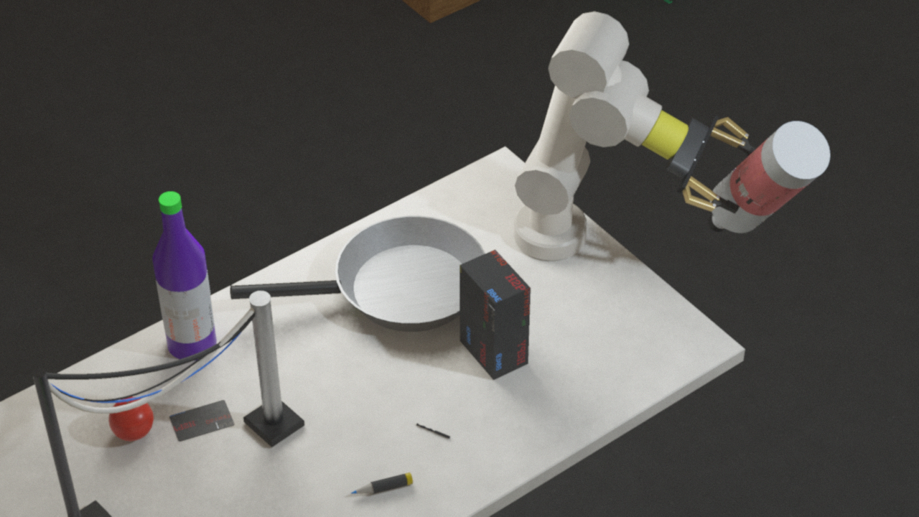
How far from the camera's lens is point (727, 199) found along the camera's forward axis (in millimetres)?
2701

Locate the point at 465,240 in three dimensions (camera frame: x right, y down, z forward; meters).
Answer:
(0.010, -0.028, 2.912)

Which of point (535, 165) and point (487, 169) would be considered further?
point (487, 169)

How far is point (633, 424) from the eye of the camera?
8.883 feet

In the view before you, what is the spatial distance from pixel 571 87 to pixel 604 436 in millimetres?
516

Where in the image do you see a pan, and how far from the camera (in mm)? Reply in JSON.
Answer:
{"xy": [394, 273], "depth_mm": 2903}

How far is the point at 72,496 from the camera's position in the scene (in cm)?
242.2

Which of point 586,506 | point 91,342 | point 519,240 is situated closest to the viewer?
point 519,240

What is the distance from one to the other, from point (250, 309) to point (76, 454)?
1.231ft

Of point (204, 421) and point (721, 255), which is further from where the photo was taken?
point (721, 255)

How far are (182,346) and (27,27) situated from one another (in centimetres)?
223.9

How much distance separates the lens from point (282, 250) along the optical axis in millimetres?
4145

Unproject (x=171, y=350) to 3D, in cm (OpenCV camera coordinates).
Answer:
(-43.8, 14.0, 277.3)

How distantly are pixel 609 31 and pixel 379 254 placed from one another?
21.60 inches

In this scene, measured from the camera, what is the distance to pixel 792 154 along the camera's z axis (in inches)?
101.49

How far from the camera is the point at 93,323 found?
3984 mm

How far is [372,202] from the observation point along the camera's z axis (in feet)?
13.98

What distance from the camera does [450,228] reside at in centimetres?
292.6
